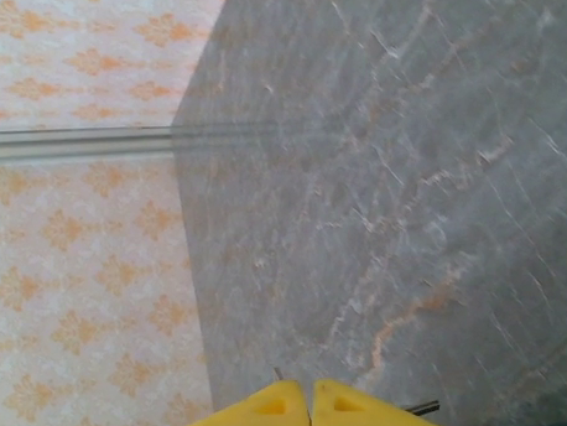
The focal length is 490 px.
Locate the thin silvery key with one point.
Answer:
(420, 408)

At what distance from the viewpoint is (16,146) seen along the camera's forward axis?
664 millimetres

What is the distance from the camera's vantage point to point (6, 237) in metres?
0.660

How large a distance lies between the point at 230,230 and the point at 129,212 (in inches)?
12.28

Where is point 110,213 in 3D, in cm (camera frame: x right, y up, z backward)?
(-24.7, -0.1, -71.0)

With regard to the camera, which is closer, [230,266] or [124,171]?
[230,266]

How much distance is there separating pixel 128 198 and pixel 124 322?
0.583 feet

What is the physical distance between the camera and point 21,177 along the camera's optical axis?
2.225 ft

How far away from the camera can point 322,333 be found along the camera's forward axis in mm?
300

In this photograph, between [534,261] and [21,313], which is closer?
[534,261]

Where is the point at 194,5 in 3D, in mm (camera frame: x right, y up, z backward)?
(-78, 183, -434)

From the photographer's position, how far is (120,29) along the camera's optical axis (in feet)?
1.499

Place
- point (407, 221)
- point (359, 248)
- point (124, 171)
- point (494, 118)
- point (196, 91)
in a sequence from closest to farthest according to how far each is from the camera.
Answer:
point (494, 118) → point (407, 221) → point (359, 248) → point (196, 91) → point (124, 171)

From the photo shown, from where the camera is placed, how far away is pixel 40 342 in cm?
65.1

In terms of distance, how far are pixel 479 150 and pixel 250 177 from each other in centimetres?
24.8

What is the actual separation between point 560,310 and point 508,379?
37 mm

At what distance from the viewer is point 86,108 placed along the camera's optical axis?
0.623 meters

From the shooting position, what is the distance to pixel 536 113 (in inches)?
5.58
